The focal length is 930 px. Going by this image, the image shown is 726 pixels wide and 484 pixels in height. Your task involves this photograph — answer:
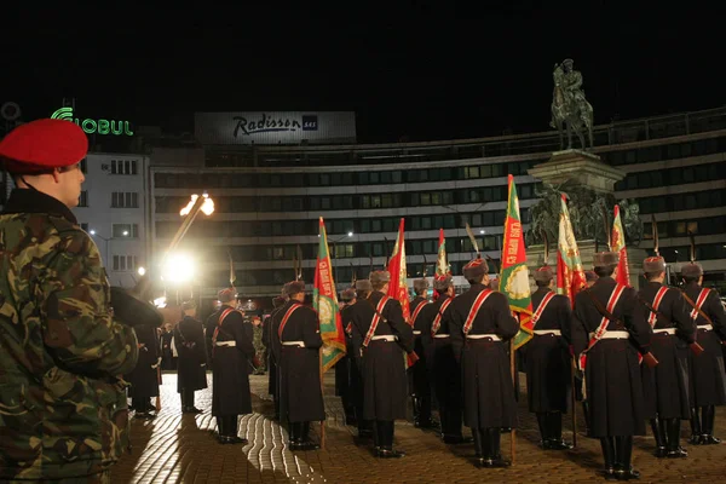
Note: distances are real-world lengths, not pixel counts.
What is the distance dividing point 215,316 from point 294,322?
10.4ft

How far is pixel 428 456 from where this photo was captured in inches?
478

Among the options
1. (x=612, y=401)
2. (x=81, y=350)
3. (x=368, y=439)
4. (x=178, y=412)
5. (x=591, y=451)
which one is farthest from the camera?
(x=178, y=412)

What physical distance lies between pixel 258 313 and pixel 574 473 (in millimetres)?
64542

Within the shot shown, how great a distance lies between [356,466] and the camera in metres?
11.6

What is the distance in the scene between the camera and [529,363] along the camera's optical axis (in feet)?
43.6

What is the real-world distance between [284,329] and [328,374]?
1897 centimetres

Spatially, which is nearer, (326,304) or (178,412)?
(326,304)

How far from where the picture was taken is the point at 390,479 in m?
10.5

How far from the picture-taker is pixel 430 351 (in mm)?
15227

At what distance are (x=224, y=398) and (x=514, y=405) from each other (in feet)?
16.7

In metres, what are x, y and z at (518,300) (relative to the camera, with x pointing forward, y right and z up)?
(12.20, 2.04, -0.77)

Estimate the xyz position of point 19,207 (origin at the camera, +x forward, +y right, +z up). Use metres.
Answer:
(3.82, -1.41, 0.14)

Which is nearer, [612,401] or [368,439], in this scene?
[612,401]

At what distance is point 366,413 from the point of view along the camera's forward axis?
40.0ft

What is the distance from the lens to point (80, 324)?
3.58m

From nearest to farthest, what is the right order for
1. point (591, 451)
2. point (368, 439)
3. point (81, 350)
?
point (81, 350), point (591, 451), point (368, 439)

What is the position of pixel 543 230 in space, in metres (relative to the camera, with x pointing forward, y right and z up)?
(27.06, 5.27, 0.33)

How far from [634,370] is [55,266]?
308 inches

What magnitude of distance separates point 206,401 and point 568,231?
12191 mm

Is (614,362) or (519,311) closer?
(614,362)

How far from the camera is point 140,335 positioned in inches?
729

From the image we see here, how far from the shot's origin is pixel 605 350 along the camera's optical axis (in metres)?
10.2
